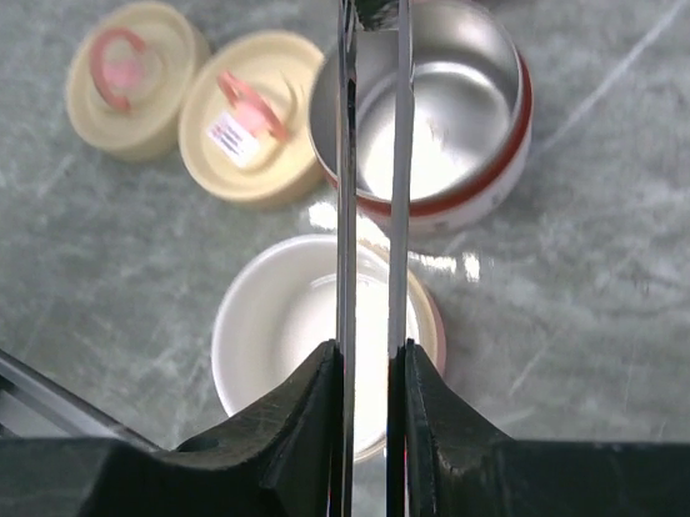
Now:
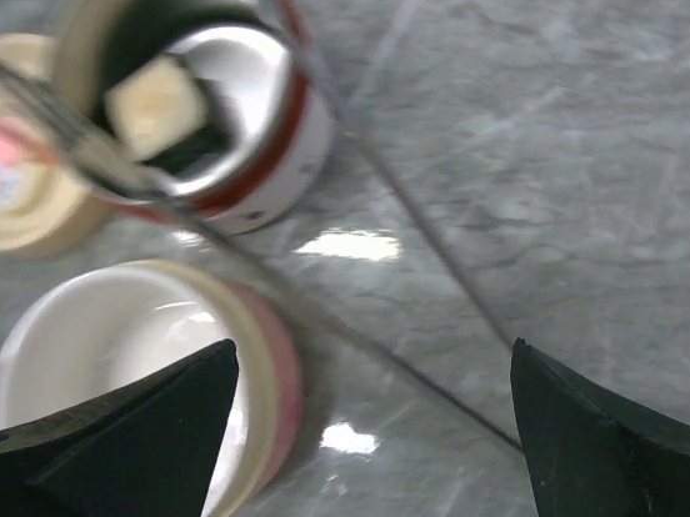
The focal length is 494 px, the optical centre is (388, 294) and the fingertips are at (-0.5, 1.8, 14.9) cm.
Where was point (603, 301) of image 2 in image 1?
out of view
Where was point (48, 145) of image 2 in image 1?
[284, 124]
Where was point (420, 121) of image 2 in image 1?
[600, 176]
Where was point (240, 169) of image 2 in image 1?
[445, 192]
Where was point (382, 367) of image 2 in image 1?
[514, 373]
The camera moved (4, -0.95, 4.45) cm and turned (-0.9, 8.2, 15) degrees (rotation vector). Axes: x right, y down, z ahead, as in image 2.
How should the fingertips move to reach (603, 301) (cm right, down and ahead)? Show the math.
Match in image 1: out of view, so can't triangulate
Depth by eye ≈ 20.9 cm
Right of the camera = (x - centre x) · depth / focal length = (603 - 388) · 20.9 / 494 = 9.1 cm
Down from the camera = (y - centre y) · depth / focal length = (301 - 294) · 20.9 / 494 = 0.3 cm
From the fingertips = (right, down, depth) - fingertips = (9.1, 0.3, 20.9) - (-0.5, 1.8, 14.9) = (9.6, -1.5, 6.0) cm
Is that point where the fingertips would close? no
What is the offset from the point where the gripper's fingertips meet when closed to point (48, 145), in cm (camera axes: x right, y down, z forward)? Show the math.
Match in image 1: (284, 124)
Lens distortion: small
With the camera's turn undone = (284, 124) rotated by (0.9, -8.2, -15) degrees = (163, 151)
Shift in x = 163 - 48 = 115 px
Pixels from centre = 163 - 388 = -225 px
Depth = (focal length · move right - pixels from centre · move ahead) / shift = (494 · 4 - (-225) · 4.45) / 115 = (1976 - (-1001.25)) / 115 = 2977.25 / 115 = 25.9 cm
Right of the camera ≈ -18.1 cm
Down from the camera ≈ -7.9 cm
From the fingertips = (right, down, depth) - fingertips = (-18.1, -7.9, 25.9) - (-0.5, 1.8, 14.9) = (-17.6, -9.7, 11.0) cm
Is that point where the fingertips would close? no
